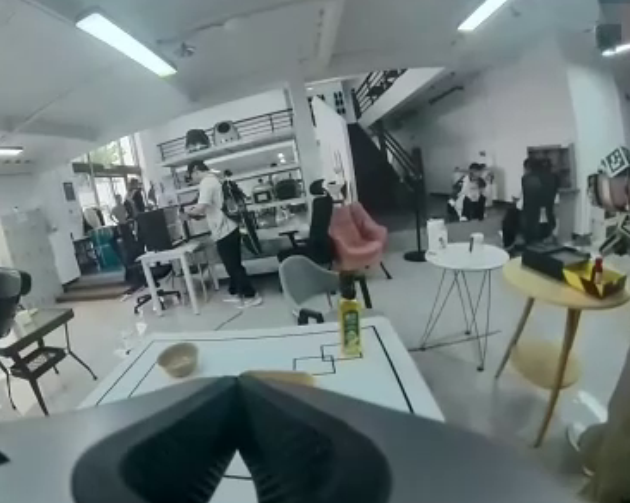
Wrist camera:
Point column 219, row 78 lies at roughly 9.7 ft from the camera.
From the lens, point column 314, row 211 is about 9.5 ft away.
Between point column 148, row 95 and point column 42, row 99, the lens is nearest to point column 42, row 99.
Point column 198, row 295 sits 10.2 ft from the camera.
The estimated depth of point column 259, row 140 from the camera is 10.0 ft.
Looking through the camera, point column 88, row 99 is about 6.8 ft away.
